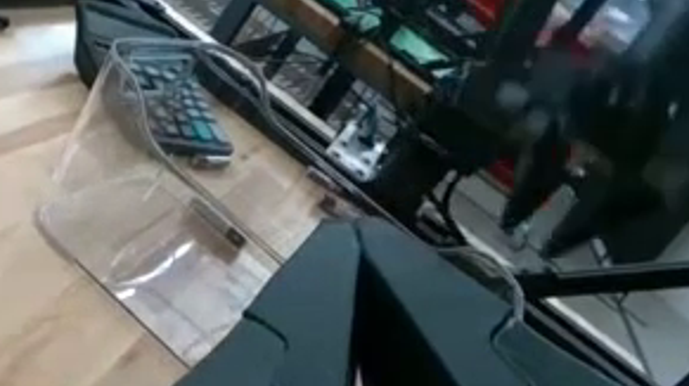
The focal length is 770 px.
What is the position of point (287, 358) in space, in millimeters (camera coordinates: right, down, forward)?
(-5, 14, 66)

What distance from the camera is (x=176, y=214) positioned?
52.2 cm

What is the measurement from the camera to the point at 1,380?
1.036ft

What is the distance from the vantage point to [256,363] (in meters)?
0.065

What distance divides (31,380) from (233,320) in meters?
0.150

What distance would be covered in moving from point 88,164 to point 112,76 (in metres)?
0.117

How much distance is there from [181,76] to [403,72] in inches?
46.72

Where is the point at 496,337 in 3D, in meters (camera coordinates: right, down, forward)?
(0.013, 0.013, 0.072)

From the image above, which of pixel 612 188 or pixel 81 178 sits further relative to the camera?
pixel 612 188

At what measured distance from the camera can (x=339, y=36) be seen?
6.043 ft

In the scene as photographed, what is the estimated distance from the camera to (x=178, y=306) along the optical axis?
17.25 inches

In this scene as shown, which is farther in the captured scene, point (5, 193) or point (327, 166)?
point (327, 166)

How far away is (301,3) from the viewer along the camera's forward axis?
183.6cm

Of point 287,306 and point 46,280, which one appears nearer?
point 287,306

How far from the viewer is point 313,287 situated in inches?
3.22

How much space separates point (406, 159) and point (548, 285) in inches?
7.71

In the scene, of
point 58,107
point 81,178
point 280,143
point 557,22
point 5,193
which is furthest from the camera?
point 280,143

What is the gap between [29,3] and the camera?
64.9 cm

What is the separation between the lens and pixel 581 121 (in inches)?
21.78

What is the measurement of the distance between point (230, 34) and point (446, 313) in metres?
1.924

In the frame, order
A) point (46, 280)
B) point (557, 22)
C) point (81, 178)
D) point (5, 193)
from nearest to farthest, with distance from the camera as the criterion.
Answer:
point (46, 280)
point (5, 193)
point (81, 178)
point (557, 22)

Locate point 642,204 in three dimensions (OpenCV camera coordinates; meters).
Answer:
(0.199, 0.007, 0.532)

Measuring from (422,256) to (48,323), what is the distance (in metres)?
0.311
